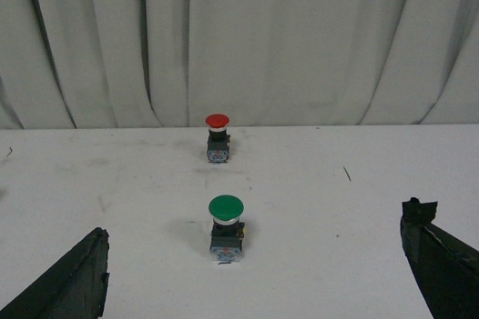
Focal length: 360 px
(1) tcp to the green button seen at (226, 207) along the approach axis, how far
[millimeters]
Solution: 234
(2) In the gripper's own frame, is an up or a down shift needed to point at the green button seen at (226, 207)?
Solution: down
